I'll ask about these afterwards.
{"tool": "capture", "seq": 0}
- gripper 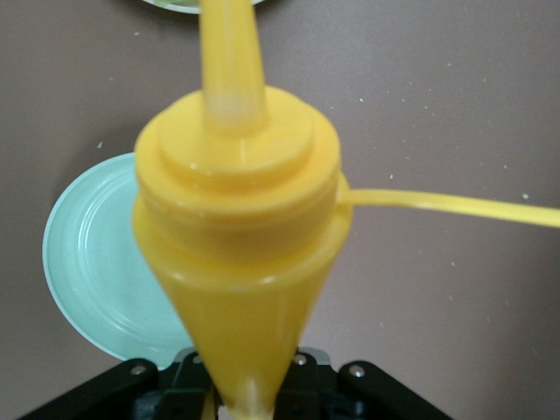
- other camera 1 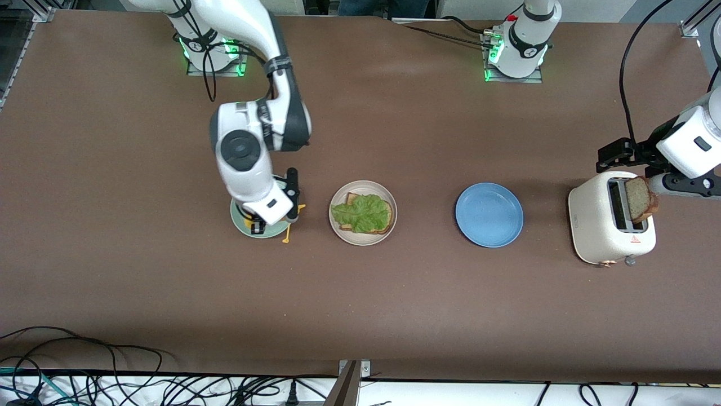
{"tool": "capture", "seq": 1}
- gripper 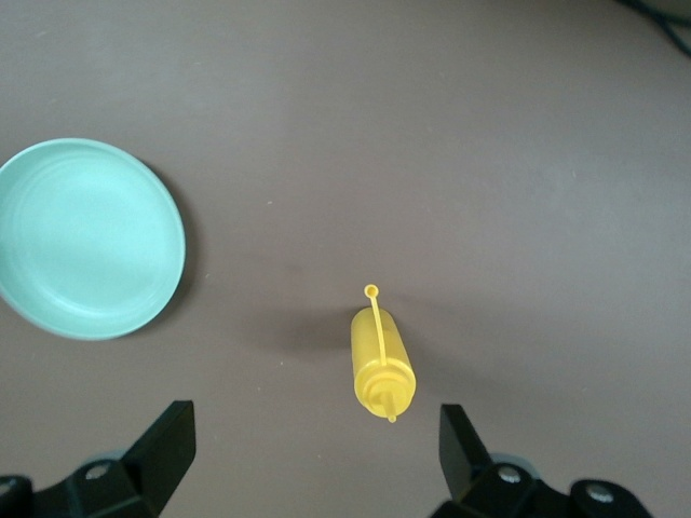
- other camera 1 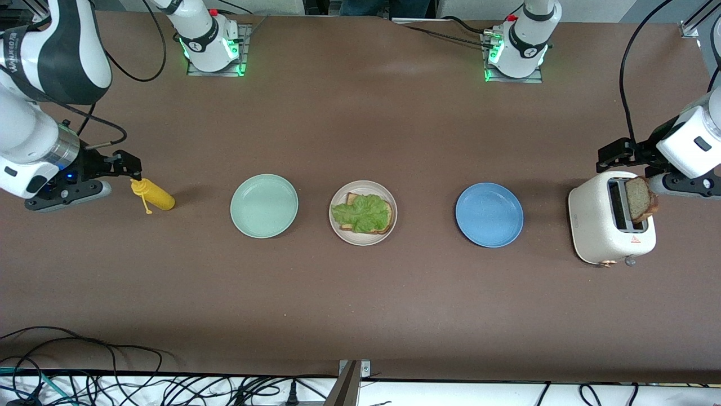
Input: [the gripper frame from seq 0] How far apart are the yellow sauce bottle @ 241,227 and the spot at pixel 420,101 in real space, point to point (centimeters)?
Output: about 23.9 cm
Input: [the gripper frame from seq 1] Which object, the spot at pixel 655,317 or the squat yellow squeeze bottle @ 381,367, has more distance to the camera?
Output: the spot at pixel 655,317
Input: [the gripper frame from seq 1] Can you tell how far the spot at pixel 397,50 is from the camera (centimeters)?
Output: about 40.5 cm
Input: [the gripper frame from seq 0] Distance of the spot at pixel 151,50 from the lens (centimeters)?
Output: about 25.1 cm
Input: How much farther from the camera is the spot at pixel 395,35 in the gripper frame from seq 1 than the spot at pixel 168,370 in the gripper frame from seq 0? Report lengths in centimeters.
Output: 28.3 cm
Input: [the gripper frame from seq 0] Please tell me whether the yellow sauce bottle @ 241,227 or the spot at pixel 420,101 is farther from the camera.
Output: the spot at pixel 420,101
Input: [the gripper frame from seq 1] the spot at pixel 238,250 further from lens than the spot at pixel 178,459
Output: yep
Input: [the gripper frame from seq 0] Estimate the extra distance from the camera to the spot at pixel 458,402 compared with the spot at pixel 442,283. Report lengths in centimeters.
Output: about 5.0 cm
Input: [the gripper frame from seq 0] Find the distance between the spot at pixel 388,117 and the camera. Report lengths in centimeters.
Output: about 27.5 cm
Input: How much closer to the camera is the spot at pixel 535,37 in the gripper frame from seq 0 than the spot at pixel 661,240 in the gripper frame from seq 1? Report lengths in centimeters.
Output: 18.6 cm
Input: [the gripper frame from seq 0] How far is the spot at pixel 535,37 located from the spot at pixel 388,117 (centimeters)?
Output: about 12.6 cm
